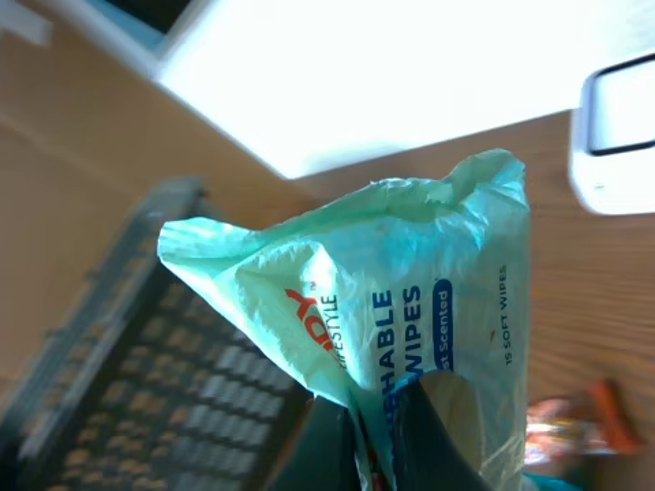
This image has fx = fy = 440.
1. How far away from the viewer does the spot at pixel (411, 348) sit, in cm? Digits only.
8.5
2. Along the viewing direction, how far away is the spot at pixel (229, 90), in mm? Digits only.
840
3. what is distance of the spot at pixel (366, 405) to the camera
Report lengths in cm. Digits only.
7.6
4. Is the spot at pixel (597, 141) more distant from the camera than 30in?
no
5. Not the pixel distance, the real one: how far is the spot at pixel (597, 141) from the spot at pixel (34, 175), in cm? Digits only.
87.1
